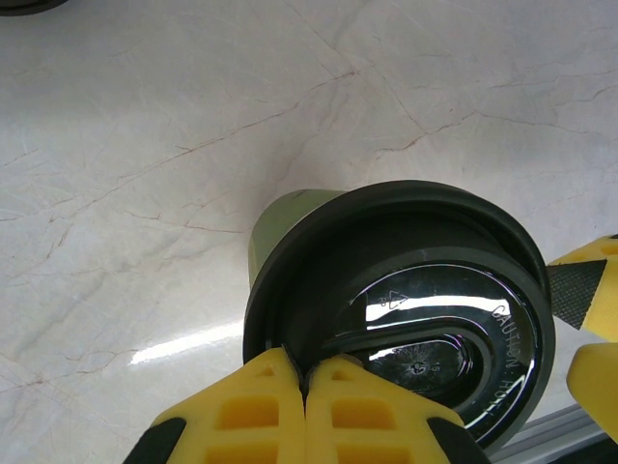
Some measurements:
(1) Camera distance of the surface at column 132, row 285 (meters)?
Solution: 0.203 m.
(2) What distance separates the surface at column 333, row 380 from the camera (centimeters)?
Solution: 7.8 cm.
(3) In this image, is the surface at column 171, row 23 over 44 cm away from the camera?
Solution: No.
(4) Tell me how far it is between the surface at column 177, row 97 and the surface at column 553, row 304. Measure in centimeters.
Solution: 19.0 cm.
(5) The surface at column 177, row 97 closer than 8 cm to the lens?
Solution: No.
